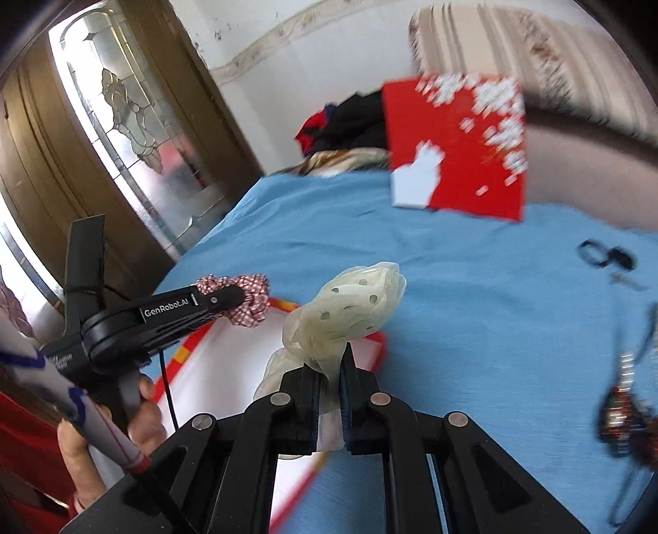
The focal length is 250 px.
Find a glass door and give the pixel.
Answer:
(123, 123)

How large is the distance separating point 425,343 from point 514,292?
0.125m

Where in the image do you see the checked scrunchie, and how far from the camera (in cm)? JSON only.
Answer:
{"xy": [246, 306], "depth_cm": 20.7}

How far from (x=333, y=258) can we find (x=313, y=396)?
12.12 inches

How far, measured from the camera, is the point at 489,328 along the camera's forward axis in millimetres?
220

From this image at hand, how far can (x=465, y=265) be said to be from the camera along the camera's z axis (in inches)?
11.28

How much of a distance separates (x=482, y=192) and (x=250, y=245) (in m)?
0.449

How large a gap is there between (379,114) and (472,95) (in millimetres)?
332

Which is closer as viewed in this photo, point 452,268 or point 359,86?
point 452,268

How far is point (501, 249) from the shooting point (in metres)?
0.284

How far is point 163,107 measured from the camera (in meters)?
0.663

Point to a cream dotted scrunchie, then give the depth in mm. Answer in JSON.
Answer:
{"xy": [350, 304], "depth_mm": 103}

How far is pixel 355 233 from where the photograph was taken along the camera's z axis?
411 millimetres

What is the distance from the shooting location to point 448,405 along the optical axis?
0.624ft

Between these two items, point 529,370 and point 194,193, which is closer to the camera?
point 529,370

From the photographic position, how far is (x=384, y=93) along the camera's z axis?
1.094 feet

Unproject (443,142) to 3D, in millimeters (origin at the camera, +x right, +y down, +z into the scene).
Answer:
(186, -224, 323)

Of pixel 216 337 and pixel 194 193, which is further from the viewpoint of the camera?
pixel 194 193

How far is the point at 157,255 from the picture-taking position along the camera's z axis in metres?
0.829

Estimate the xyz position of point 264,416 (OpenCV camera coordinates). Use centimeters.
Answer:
(-1.8, 3.9, 6.6)
